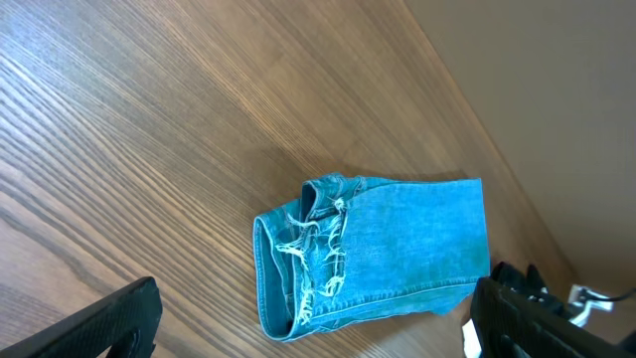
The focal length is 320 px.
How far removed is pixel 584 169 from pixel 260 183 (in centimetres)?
65.3

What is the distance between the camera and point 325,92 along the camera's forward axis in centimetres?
46.5

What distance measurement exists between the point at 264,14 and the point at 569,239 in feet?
3.001

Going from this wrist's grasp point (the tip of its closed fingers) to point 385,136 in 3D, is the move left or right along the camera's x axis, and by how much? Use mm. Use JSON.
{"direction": "right", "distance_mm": 110}

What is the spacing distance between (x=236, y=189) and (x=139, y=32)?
0.195 m

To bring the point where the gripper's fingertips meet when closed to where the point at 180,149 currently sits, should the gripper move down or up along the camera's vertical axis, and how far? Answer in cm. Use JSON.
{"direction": "up", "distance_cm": 6.7}

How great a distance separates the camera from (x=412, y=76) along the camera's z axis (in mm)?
575

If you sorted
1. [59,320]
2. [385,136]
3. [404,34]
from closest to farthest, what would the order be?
[59,320] < [385,136] < [404,34]

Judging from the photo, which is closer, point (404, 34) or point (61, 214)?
point (61, 214)

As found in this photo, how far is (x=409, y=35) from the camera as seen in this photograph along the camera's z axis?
22.58 inches

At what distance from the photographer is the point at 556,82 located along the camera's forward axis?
0.537 meters

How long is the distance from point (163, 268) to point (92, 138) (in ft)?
0.483

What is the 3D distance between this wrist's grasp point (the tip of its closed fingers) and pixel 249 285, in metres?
0.321

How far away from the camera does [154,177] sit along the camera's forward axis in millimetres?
337

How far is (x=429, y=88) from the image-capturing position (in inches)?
23.56

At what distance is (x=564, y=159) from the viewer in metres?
0.650

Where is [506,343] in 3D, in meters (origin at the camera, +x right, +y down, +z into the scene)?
(0.048, 0.042, 0.081)

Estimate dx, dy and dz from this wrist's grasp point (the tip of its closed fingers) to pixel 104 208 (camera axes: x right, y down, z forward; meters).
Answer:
(-0.208, -0.006, 0.216)

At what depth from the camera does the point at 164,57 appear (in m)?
0.346

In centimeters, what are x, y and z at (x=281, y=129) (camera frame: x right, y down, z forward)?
(-4.8, -6.6, 42.3)

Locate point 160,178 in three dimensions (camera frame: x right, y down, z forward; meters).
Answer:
(-0.167, -0.001, 0.340)

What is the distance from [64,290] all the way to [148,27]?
0.895 feet

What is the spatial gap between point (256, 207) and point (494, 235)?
561 mm

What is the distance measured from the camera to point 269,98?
16.35 inches

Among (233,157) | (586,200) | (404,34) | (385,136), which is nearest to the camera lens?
(233,157)

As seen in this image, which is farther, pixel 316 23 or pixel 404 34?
pixel 404 34

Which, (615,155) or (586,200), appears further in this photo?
(586,200)
